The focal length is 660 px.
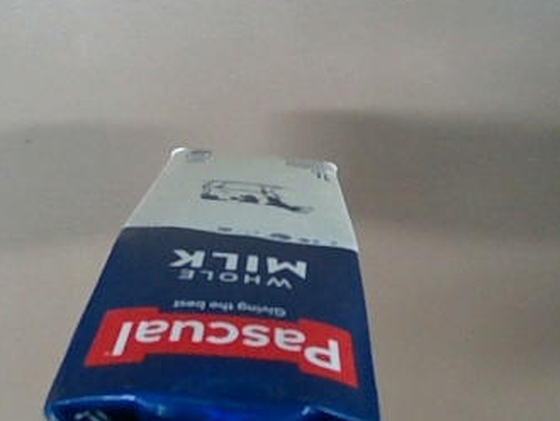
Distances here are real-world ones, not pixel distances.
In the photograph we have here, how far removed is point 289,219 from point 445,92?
0.30 meters

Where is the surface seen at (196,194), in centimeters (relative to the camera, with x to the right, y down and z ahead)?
(-2.5, -0.5, 19.7)

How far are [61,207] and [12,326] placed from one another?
0.12m

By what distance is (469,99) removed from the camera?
1.475 feet

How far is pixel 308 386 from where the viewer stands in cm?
12.4

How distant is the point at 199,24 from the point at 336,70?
96 millimetres

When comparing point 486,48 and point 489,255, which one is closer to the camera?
point 486,48

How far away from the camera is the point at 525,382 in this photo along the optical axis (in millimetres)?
535

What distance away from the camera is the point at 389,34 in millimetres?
434

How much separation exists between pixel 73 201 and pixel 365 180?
214mm

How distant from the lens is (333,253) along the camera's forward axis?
0.561ft

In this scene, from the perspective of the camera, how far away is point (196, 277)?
154 mm

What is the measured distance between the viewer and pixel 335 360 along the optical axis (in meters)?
0.13

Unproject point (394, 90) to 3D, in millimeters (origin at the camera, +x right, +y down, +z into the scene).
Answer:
(77, -81, 448)

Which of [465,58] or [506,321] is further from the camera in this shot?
[506,321]

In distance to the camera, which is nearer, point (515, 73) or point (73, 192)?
point (515, 73)

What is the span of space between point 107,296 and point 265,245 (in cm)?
4.4

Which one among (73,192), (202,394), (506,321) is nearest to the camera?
(202,394)

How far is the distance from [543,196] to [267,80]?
0.702 ft

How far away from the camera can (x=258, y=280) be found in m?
0.15

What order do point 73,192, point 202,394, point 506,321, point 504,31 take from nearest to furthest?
1. point 202,394
2. point 504,31
3. point 73,192
4. point 506,321

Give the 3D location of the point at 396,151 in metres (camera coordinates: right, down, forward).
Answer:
(0.081, -0.041, 0.464)

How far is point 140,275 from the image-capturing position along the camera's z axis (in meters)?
0.15
